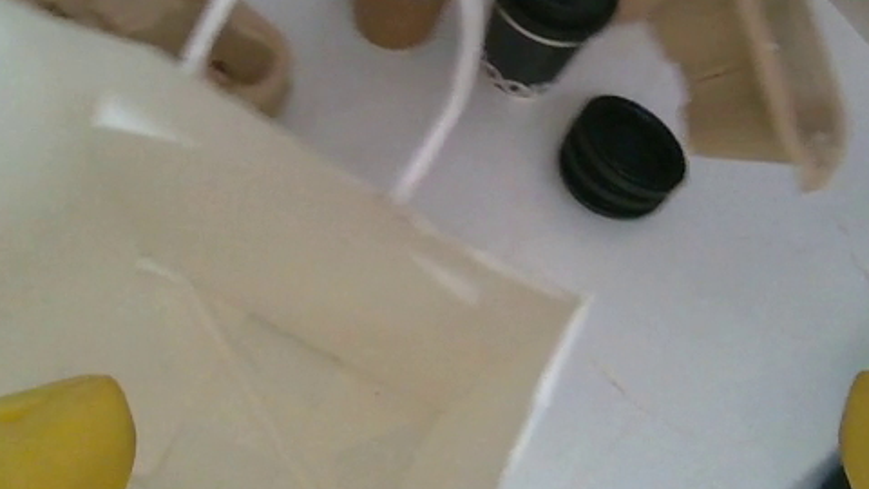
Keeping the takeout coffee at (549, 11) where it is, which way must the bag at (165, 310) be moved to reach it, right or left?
right

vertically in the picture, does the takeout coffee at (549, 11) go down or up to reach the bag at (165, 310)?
down

